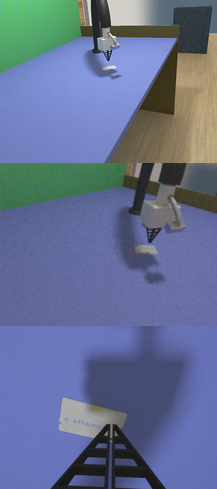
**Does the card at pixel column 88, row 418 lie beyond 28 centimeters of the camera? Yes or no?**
No

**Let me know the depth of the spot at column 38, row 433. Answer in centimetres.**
19.1 centimeters

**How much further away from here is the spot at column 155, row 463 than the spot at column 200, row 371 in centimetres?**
7.6 centimeters

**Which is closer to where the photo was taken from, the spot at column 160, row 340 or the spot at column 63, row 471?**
The spot at column 160, row 340

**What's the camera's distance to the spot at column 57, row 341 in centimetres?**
13.1 centimeters

